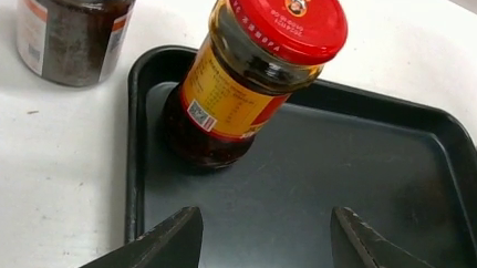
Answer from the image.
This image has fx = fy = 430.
the black tray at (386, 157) distance along gripper axis (m):
0.183
side offset from the jaws to the black tray (m; positive means right):
0.106
fingertip-to-red-capped jar at (278, 24) distance (m):
0.095
